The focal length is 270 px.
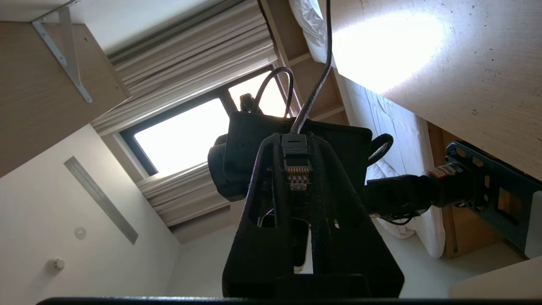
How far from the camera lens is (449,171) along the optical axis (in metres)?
0.619
